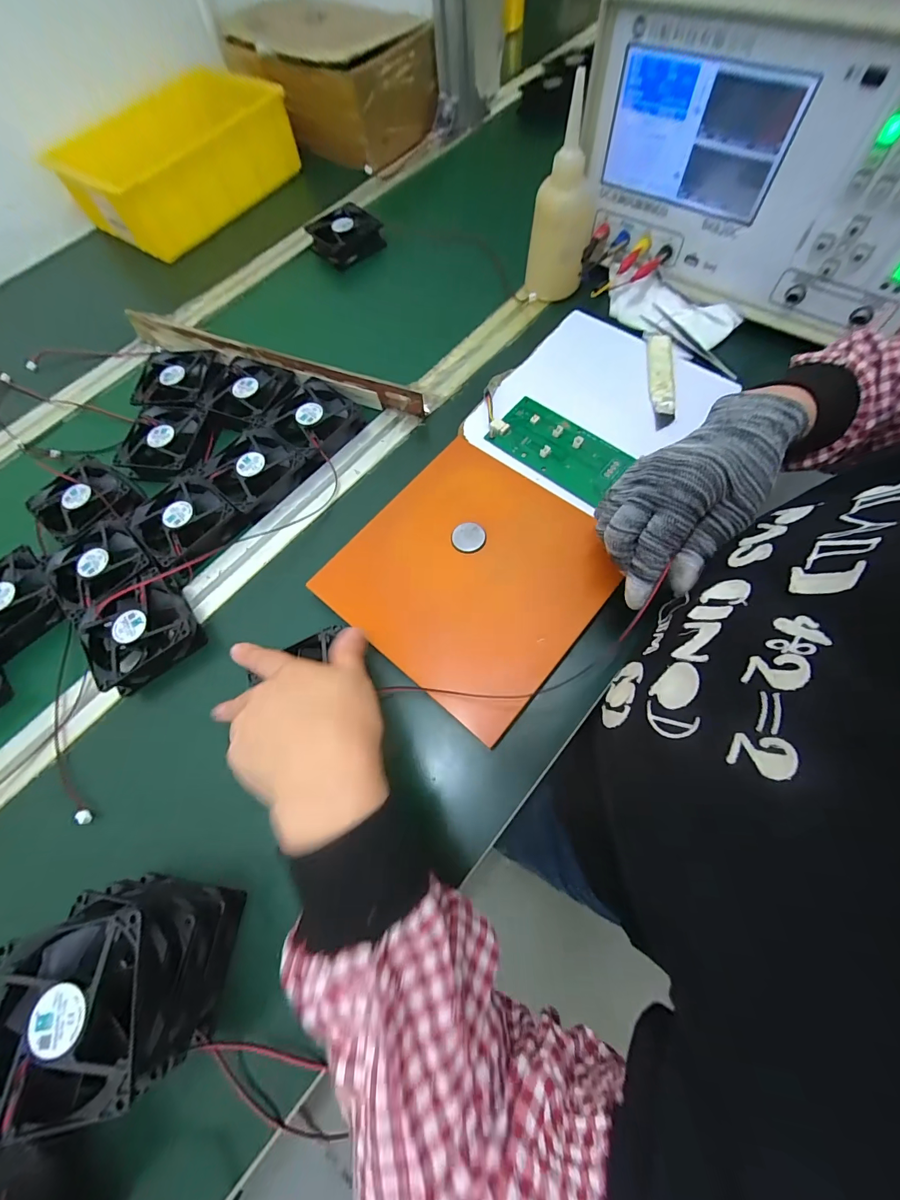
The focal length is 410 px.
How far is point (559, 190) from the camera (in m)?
0.391
